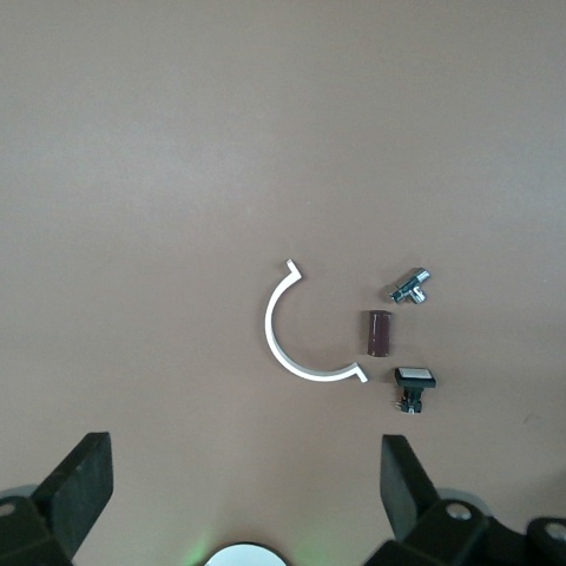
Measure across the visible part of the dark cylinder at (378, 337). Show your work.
Actual size ≈ 6.3 cm
Edge pixels: (378, 356), (380, 310)
Size in the image = √((380 - 378)² + (356 - 310)²) = 46 px
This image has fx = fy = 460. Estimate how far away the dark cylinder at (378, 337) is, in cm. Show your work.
Distance from the camera = focal length · actual size / size in the image = 460 · 6.3 / 46 = 63.0 cm
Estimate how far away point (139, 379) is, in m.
0.68
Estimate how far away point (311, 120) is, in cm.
61.6
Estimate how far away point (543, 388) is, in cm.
64.7
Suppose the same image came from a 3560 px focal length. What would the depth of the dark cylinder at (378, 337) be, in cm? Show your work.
Distance from the camera = focal length · actual size / size in the image = 3560 · 6.3 / 46 = 487.6 cm
